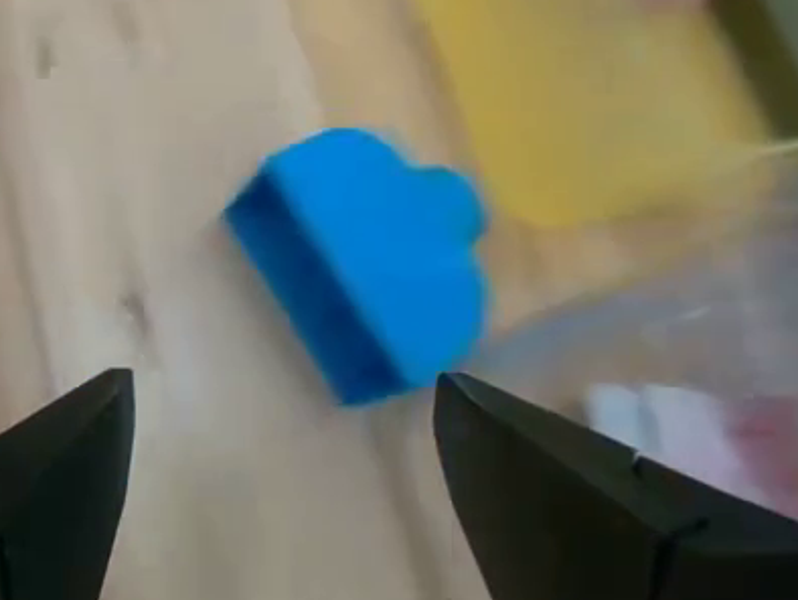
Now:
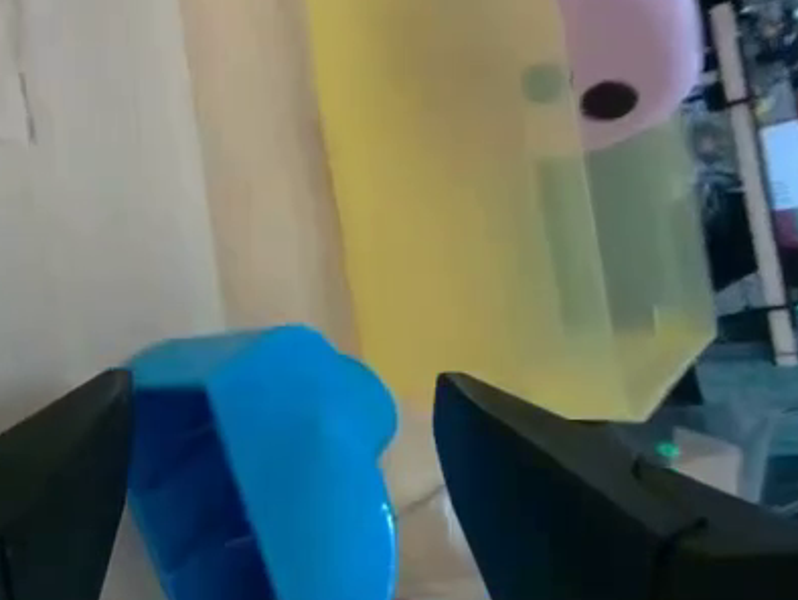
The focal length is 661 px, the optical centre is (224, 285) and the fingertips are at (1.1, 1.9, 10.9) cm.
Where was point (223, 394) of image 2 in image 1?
[299, 184]
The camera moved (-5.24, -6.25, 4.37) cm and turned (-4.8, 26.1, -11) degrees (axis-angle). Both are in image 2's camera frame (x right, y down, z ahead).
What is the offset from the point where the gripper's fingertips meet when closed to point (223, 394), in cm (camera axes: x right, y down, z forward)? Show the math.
Match in image 1: (299, 184)
Lens distortion: small
With the camera's turn undone = (299, 184) rotated by (4.8, -26.1, 11) degrees = (14, 106)
Shift in y = 106 − 394 = -288 px
Pixels from centre = 106 − 285 = -179 px
Depth = (focal length × move down − pixels from centre × move ahead) ÷ shift = (661 × (-6.25) − (-179) × 4.37) ÷ (-288) = (-4131.25 − (-782.23)) ÷ (-288) = -3349.02 ÷ (-288) = 11.6 cm
Right of the camera = (x − centre x) × depth ÷ focal length = (223 − 224) × 11.6 ÷ 661 = 0.0 cm
Down from the camera = (y − centre y) × depth ÷ focal length = (394 − 285) × 11.6 ÷ 661 = 1.9 cm
From the fingertips = (right, down, depth) − fingertips = (0.0, 1.9, 11.6) − (1.1, 1.9, 10.9) = (-1.1, 0.0, 0.7) cm
If I closed now, would that point be between the fingertips? maybe
